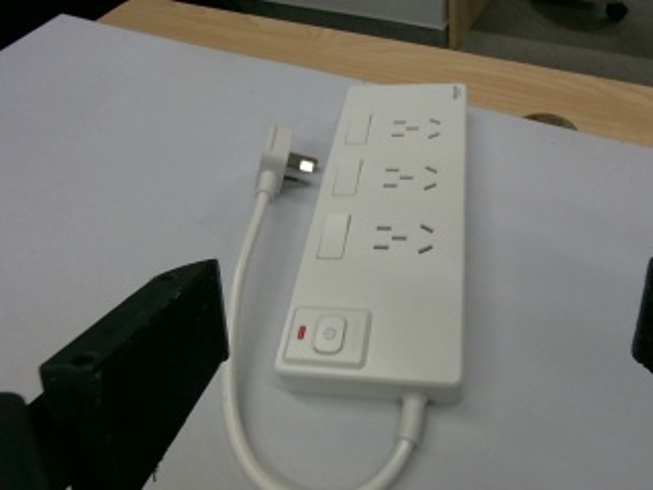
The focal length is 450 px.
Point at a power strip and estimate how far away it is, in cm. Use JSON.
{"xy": [372, 335], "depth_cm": 20.5}
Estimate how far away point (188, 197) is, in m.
0.307
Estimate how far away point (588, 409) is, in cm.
19.9
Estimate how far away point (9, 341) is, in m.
0.252
